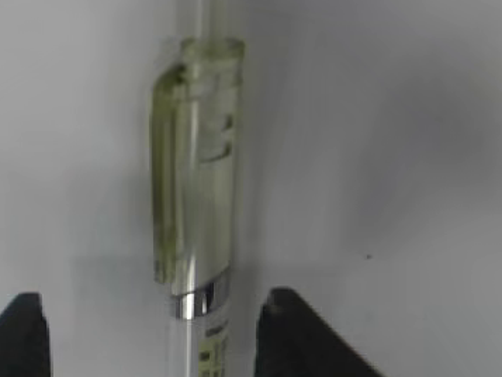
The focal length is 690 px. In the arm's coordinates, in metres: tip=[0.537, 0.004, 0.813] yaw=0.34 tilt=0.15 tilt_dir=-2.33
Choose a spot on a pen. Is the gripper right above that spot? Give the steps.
Pen: at (198, 90)
Spot straight below the gripper: (155, 275)
Offset right in the picture ≈ 0.007 m
Offset up in the picture ≈ 0.038 m
Picture right, in the arm's axes = (cos(yaw), sin(yaw)) = (cos(0.34), sin(0.34)) = (0.943, 0.333)
Picture up, in the arm's axes = (-sin(yaw), cos(yaw)) = (-0.333, 0.943)
Move = offset right × picture right + offset up × picture up = 0.007 × (0.943, 0.333) + 0.038 × (-0.333, 0.943) = (-0.006, 0.038) m
New position = tip + move = (0.537, 0.004) + (-0.006, 0.038) = (0.531, 0.042) m
Length of the move = √((-0.006)² + 0.038²) = 0.038 m
Lined up (within 0.02 m)? 0.038 ≥ 0.02, so no
